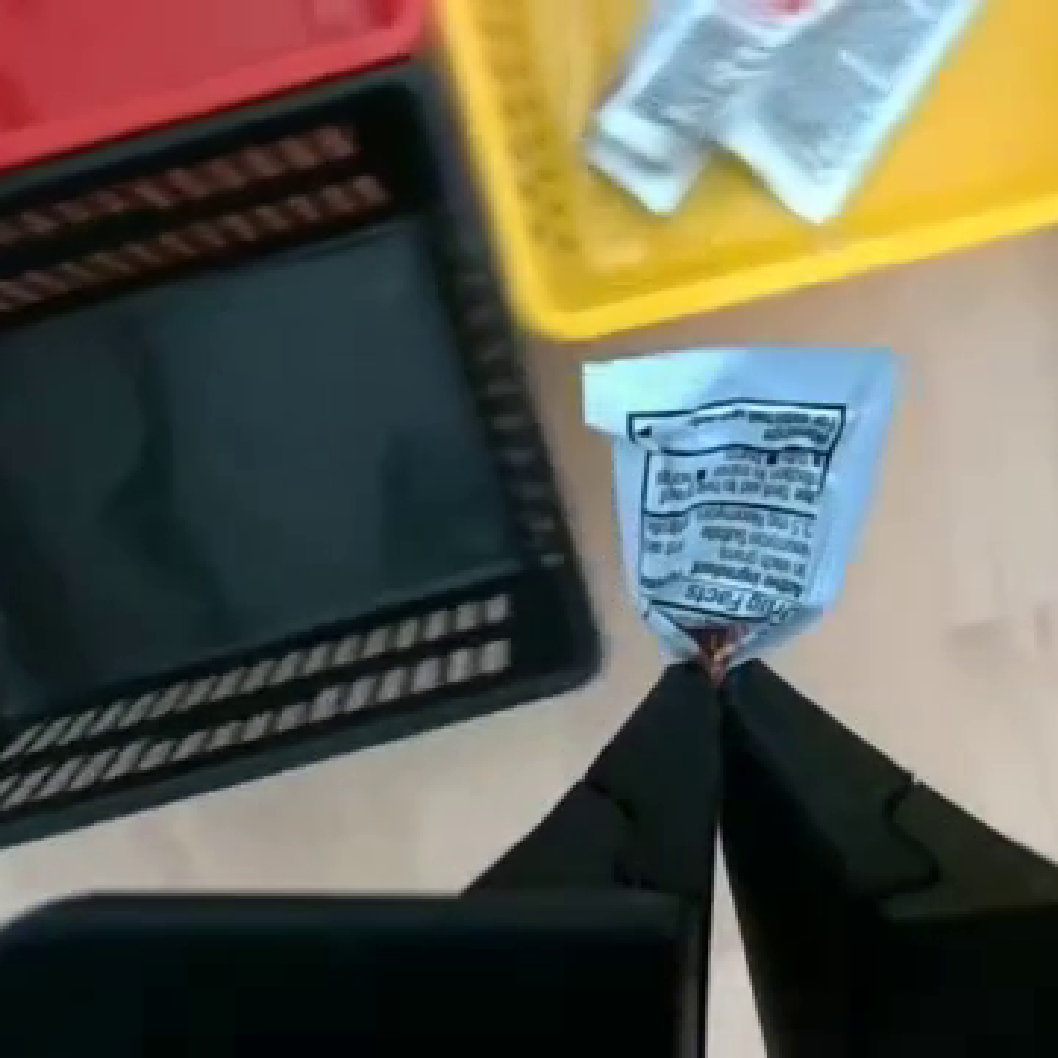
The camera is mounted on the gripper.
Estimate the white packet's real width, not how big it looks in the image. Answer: Approximately 2.7 cm.
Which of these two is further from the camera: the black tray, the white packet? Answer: Looks like the black tray.
